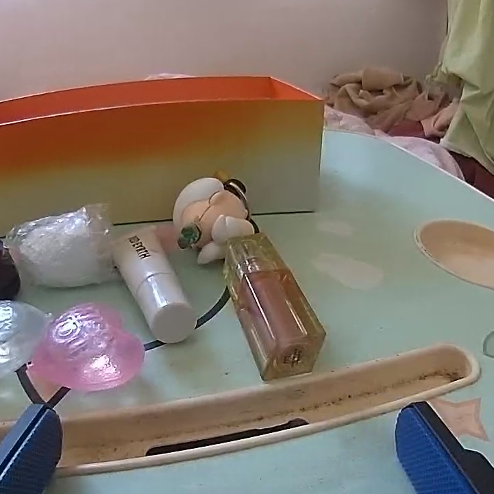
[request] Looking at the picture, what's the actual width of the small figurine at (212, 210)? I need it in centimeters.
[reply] approximately 3.5 cm
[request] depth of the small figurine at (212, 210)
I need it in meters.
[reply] approximately 0.186 m
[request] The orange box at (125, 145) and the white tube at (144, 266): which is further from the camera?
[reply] the orange box
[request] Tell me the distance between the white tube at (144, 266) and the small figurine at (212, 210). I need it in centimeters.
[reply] approximately 4.3 cm
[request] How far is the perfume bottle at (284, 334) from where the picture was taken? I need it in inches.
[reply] approximately 5.2 in
